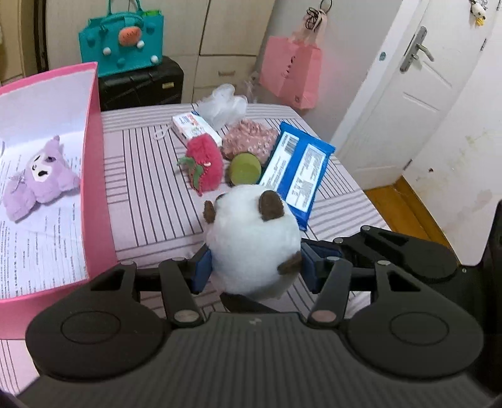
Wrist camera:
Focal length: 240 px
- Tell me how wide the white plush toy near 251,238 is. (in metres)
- 0.06 metres
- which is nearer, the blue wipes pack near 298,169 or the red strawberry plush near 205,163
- the red strawberry plush
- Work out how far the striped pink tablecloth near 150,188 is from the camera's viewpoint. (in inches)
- 10 inches
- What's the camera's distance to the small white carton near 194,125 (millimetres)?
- 319 millimetres
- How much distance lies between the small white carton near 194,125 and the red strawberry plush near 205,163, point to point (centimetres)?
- 10 centimetres
